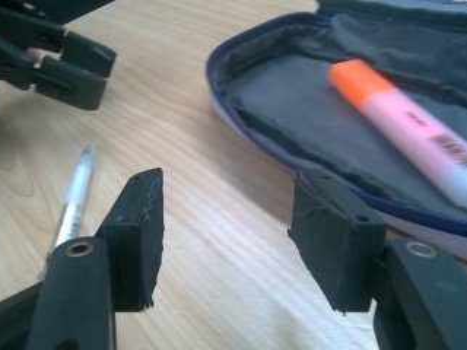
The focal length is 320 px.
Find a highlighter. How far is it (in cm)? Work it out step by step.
Position in the image: (416, 137)
Opposite edges: (406, 156), (435, 118)
Span in the image = sqrt((435 - 406)^2 + (156 - 118)^2) = 48 px
Physical span ≈ 2.6 cm
Distance = focal length * physical span / span in the image = 320 * 2.6 / 48 = 17.3 cm
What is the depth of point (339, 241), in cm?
7.4
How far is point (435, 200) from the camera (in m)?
0.15
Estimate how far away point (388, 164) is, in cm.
16.8
